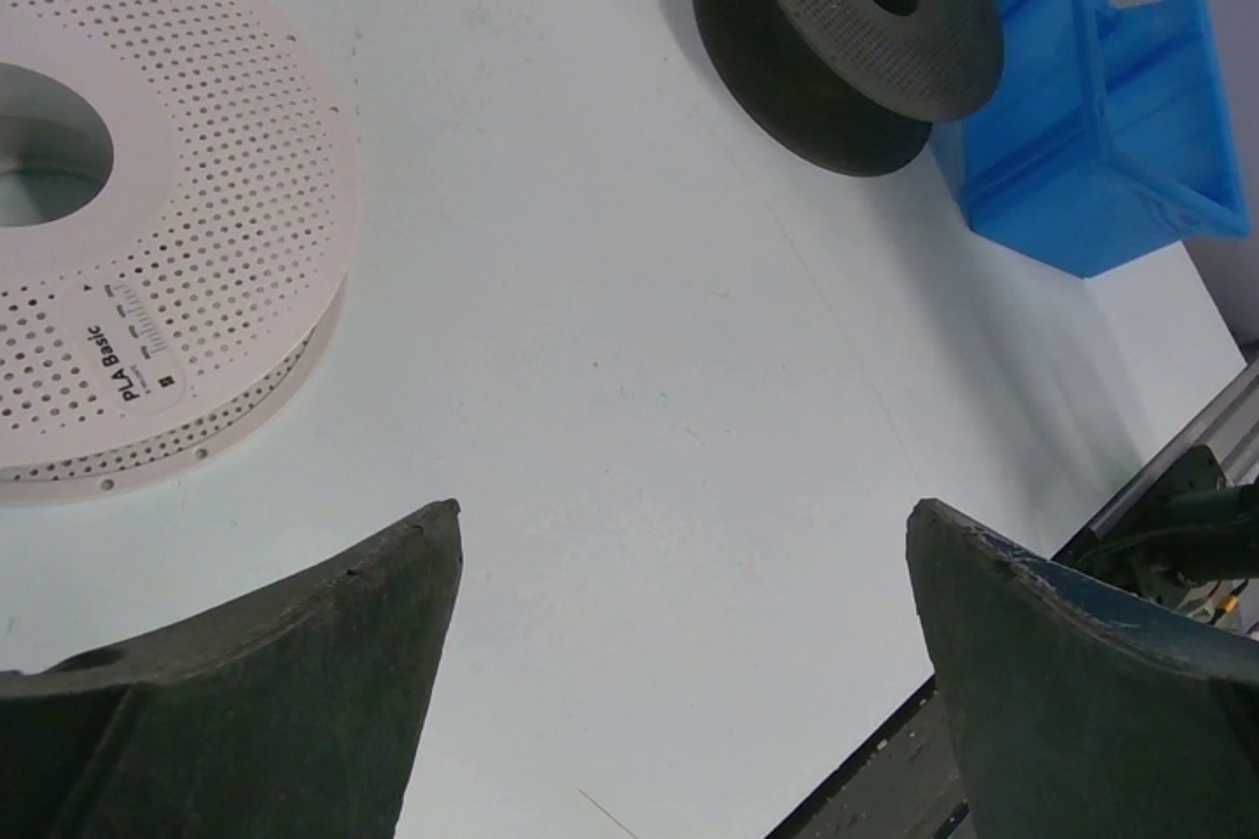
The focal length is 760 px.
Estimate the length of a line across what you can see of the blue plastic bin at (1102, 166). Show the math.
Real size ≈ 18.0 cm
Edges: (964, 138), (1230, 138)
Size in the image = 1230 - 964 = 266 px
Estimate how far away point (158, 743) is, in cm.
6.3
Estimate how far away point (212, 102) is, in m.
0.253
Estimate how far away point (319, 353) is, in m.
0.311
